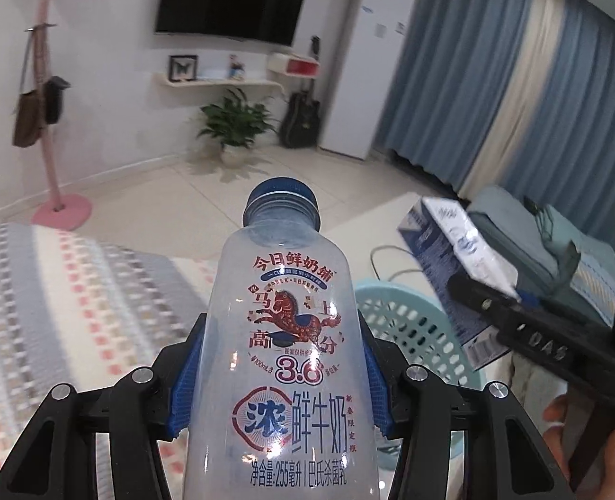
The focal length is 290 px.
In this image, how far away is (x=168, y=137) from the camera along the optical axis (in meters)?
1.611

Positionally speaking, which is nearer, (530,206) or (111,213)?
(111,213)

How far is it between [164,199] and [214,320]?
1599mm

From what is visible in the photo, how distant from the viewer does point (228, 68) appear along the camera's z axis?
161.3cm

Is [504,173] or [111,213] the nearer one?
[111,213]

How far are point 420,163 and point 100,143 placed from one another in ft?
8.484

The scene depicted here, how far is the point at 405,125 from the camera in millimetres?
2473

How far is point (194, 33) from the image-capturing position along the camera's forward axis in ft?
4.025

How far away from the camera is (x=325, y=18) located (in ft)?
6.101

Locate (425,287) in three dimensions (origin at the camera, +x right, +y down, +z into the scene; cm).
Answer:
(36.6, 11.6, 84.6)

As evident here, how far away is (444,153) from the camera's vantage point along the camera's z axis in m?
2.311

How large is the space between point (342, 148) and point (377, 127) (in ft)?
1.243

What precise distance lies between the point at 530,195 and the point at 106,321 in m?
2.745

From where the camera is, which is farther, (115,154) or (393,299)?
(115,154)

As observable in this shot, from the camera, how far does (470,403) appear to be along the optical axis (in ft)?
0.219

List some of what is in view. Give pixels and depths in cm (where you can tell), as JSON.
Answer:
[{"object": "clear empty bottle", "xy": [286, 367]}, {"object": "potted plant", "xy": [233, 123], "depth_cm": 165.8}, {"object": "coat stand", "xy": [40, 58]}]

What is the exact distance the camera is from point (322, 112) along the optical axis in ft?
8.000

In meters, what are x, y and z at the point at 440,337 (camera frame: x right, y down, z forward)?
(0.207, 0.134, 0.403)
